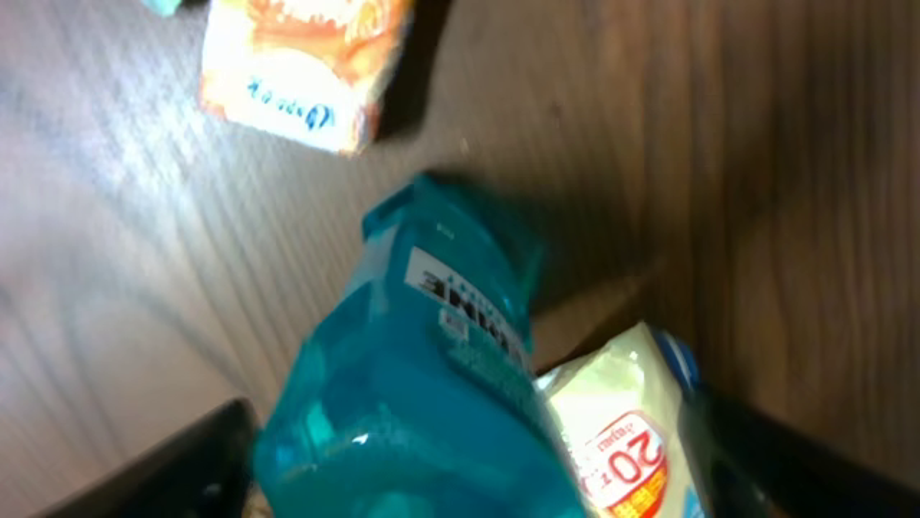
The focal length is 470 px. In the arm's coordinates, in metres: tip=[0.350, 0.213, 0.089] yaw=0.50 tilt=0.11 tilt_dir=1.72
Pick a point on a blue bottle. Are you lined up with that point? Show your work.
Blue bottle: pixel (410, 432)
Spot straight below the gripper: (454, 428)
Gap right in the image ≈ -0.007 m
Gap up in the image ≈ 0.015 m
Image right, in the arm's axes = (cos(yaw), sin(yaw)) = (cos(0.50), sin(0.50)) = (0.878, 0.479)
Image up, in the arm's axes = (-sin(yaw), cos(yaw)) = (-0.479, 0.878)
Move = gap right × image right + gap up × image up = -0.007 × (0.878, 0.479) + 0.015 × (-0.479, 0.878) = (-0.013, 0.010) m
Goal = tip + move = (0.350, 0.213) + (-0.013, 0.010) = (0.337, 0.223) m
Length of the move = √((-0.013)² + 0.010²) = 0.016 m
Lined up (within 0.02 m)? 0.016 < 0.02, so yes
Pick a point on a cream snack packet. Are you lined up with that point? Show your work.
Cream snack packet: pixel (298, 59)
Spot straight below the gripper: (454, 428)
Gap right in the image ≈ -0.043 m
Gap up in the image ≈ 0.075 m
Image right, in the arm's axes = (cos(yaw), sin(yaw)) = (cos(0.50), sin(0.50)) = (0.878, 0.479)
Image up, in the arm's axes = (-sin(yaw), cos(yaw)) = (-0.479, 0.878)
Move = gap right × image right + gap up × image up = -0.043 × (0.878, 0.479) + 0.075 × (-0.479, 0.878) = (-0.074, 0.045) m
Goal = tip + move = (0.350, 0.213) + (-0.074, 0.045) = (0.276, 0.258) m
Length of the move = √((-0.074)² + 0.045²) = 0.087 m
Lined up (within 0.02 m)? 0.087 ≥ 0.02, so no
